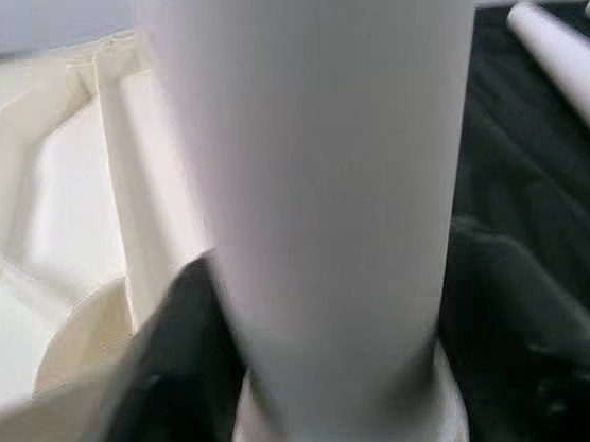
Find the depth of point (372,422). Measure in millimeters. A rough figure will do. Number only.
69
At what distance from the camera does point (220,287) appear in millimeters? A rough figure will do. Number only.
66
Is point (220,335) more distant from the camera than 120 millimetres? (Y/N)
N
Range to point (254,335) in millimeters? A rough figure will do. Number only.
63
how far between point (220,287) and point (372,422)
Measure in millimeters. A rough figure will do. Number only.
33
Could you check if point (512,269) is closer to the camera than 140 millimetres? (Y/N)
Y
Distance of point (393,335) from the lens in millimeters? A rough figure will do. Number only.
60
